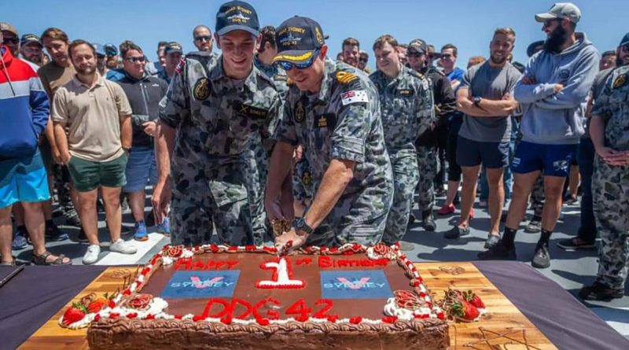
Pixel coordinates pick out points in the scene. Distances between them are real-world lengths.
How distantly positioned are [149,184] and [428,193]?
3.45 metres

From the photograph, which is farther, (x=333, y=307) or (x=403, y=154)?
(x=403, y=154)

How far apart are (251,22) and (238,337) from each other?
5.00 ft

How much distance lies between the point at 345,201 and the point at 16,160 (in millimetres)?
2928

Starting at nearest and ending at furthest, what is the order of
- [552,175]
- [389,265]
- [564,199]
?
[389,265]
[552,175]
[564,199]

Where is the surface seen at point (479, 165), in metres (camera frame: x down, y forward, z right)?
(-0.10, 4.81, 1.69)

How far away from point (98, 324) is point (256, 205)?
1.74 meters

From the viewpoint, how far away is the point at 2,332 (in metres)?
1.66

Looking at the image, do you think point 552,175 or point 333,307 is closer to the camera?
point 333,307

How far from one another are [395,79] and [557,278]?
2.23 meters

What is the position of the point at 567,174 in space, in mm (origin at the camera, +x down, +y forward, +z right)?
(-6, 3863, 2089)

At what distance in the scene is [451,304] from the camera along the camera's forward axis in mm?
1728

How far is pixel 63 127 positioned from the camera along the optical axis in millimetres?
4277

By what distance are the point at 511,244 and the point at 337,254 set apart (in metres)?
2.81

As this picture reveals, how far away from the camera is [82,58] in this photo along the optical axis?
410cm

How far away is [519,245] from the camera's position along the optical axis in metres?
4.77

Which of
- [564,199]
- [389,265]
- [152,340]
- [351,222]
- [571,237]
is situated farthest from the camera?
[564,199]

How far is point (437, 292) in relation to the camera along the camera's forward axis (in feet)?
6.38

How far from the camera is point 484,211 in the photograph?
612 centimetres

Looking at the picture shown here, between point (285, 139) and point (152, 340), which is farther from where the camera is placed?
point (285, 139)

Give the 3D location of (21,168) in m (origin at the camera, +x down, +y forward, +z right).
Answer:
(-0.05, 3.82, -2.40)

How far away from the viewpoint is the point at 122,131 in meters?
4.56

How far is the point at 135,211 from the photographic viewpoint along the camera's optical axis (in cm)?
511
